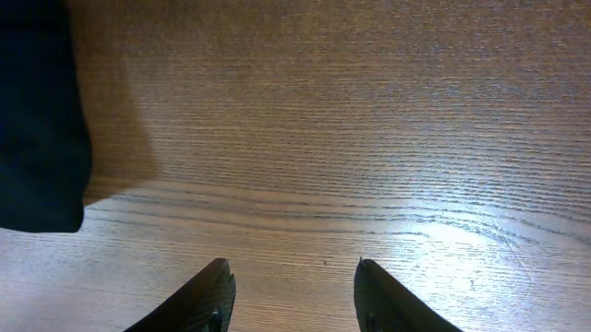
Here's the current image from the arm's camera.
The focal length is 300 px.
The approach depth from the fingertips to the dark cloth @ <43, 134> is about 0.09 m.
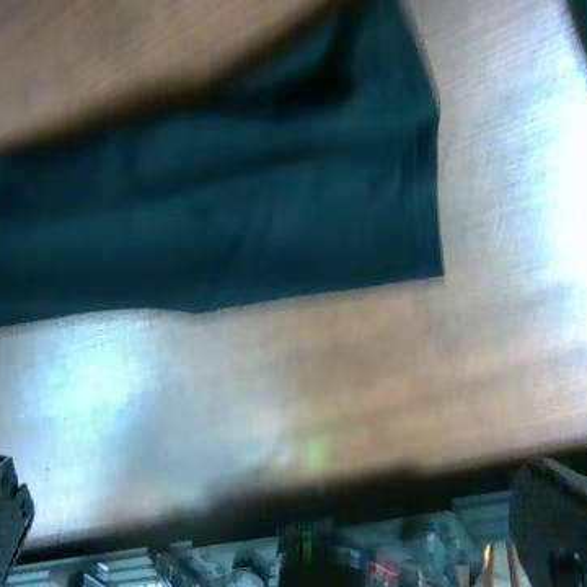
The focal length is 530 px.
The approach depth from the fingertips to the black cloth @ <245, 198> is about 0.15 m.
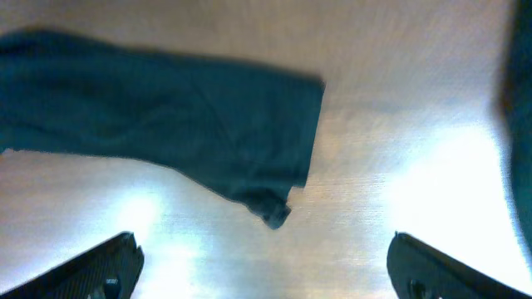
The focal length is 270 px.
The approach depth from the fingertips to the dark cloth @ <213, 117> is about 0.23 m.
